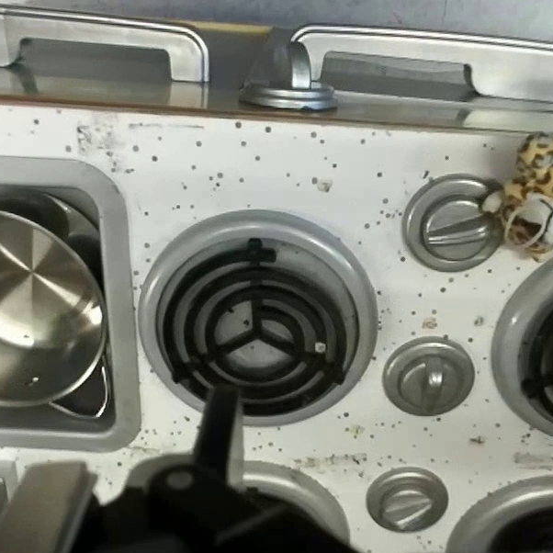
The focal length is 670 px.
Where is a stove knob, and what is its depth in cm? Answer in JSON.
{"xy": [428, 378], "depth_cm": 39.6}
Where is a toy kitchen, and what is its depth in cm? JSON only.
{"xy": [85, 214], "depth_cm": 36.4}
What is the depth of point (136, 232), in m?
0.36
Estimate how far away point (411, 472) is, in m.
0.43
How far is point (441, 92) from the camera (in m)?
0.44
